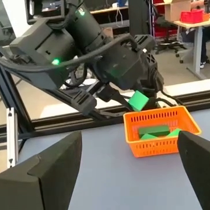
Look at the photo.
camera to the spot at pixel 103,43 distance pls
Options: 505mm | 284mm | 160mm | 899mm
284mm

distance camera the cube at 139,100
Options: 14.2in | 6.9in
14.2in

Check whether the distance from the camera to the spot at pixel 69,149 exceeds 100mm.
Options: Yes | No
No

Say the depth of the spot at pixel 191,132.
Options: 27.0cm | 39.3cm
39.3cm

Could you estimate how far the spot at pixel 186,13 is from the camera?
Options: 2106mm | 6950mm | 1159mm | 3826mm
2106mm

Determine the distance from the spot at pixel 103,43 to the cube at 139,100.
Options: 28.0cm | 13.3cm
13.3cm

